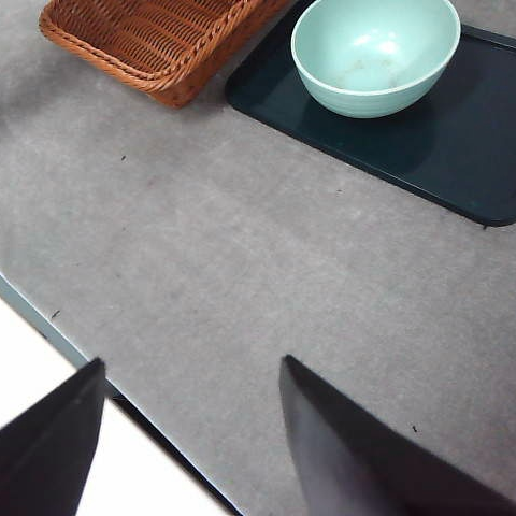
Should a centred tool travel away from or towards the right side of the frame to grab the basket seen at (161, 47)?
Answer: Away from.
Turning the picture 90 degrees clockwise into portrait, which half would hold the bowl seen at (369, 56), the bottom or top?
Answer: Bottom.
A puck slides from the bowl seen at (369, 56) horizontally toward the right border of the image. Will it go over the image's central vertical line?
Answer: No.
